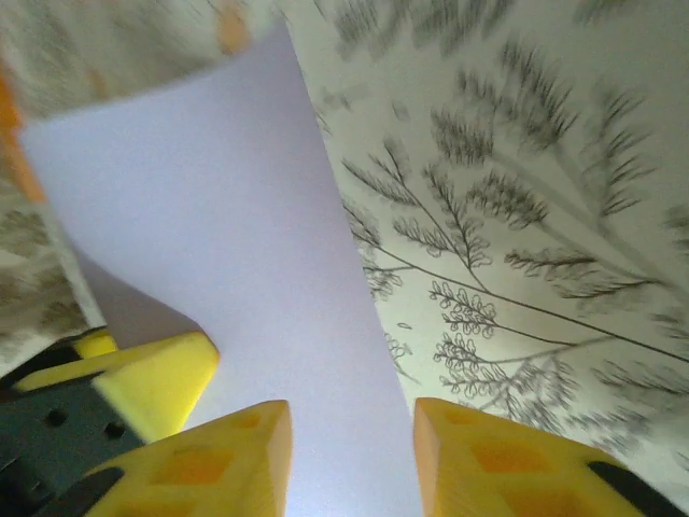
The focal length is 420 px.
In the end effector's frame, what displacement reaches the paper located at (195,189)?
0.053 m to the left, 0.032 m up and 0.073 m forward
